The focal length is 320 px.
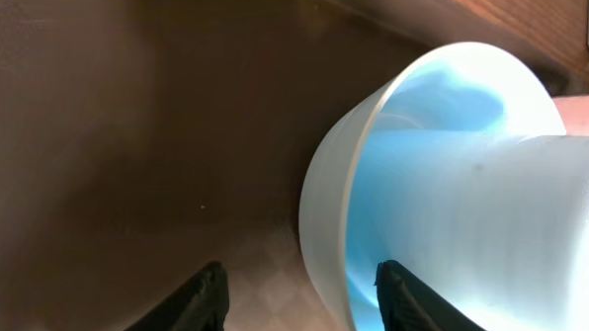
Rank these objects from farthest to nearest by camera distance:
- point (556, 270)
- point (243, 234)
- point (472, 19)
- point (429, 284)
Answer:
point (472, 19)
point (243, 234)
point (429, 284)
point (556, 270)

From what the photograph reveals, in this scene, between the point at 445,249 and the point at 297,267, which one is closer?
the point at 445,249

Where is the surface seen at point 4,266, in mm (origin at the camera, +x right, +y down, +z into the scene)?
(-78, 27, 87)

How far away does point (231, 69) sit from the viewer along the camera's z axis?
4.54 inches

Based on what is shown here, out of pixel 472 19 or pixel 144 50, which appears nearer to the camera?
pixel 144 50

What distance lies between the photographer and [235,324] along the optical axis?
0.116 meters

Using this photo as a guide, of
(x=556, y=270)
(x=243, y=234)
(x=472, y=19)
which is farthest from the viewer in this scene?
(x=472, y=19)

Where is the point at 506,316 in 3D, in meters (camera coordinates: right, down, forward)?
(0.053, 0.038, 0.078)

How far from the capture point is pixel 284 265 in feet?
0.408

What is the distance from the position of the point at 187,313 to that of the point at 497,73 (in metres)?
0.122

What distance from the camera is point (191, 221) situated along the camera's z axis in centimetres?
10.9

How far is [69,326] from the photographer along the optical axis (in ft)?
0.308

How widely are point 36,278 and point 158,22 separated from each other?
8.4 cm

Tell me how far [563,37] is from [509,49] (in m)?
0.071

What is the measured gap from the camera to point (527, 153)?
3.24 inches

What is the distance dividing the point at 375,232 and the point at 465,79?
66 millimetres

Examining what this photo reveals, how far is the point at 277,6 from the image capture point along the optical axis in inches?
4.86

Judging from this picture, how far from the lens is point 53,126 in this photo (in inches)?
3.62

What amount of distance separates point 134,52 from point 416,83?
9.9 cm

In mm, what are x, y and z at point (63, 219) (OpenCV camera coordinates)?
(-67, 16, 93)

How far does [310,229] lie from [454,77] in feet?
0.251

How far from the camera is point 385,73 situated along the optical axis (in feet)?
0.484

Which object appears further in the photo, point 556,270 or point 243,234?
point 243,234
